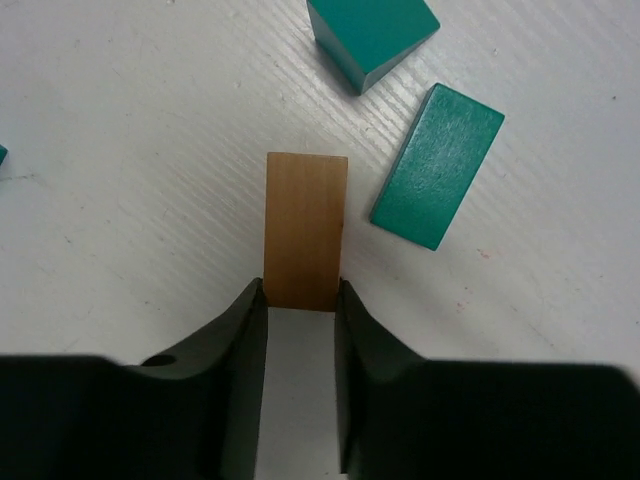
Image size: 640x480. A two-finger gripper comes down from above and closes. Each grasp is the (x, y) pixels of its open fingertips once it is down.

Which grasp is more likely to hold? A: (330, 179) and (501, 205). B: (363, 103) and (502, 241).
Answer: A

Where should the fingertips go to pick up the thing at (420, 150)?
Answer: [[373, 276], [486, 46]]

